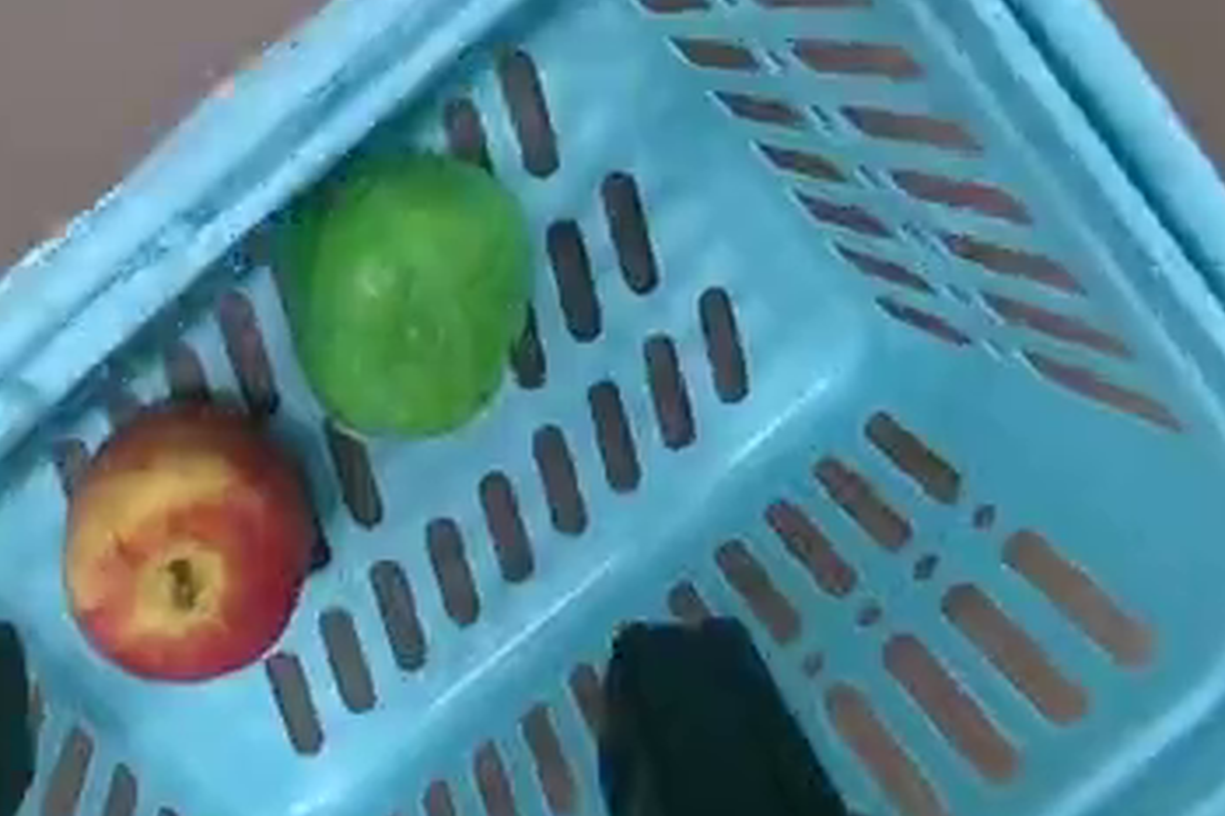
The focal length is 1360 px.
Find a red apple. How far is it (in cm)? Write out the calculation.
Location: (190, 541)
Edge pixels: (190, 400), (190, 681)
Size in pixels = 681 - 400 = 281 px
Real size ≈ 7.4 cm
Distance = focal length · real size / size in pixels = 1360 · 7.4 / 281 = 35.8 cm
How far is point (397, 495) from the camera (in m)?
0.416
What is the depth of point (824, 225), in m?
0.384
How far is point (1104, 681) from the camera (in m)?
0.283
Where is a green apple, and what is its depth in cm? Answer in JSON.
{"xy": [411, 288], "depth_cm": 33.2}
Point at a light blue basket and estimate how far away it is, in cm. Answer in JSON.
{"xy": [1048, 54], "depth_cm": 22.6}
